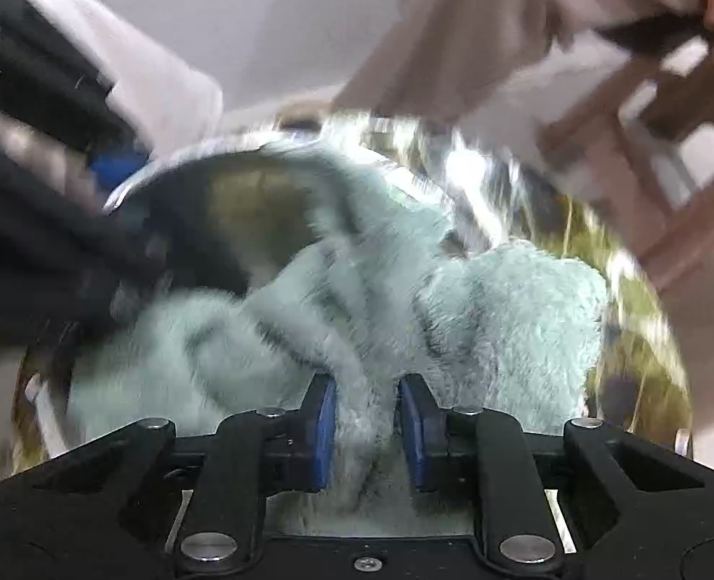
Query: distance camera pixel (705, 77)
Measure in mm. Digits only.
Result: 806
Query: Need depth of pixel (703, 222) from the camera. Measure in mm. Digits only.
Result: 657
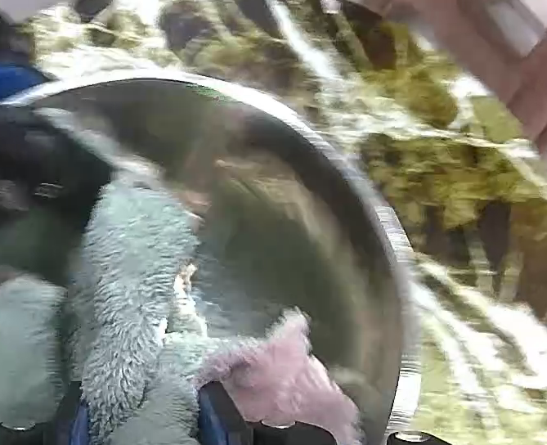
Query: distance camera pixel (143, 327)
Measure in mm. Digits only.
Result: 126
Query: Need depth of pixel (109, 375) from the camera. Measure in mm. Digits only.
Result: 119
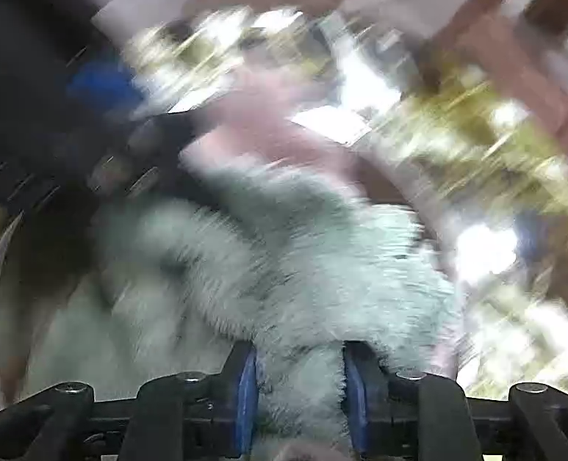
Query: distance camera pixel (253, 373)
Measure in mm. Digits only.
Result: 122
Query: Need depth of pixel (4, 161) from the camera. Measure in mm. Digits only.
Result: 89
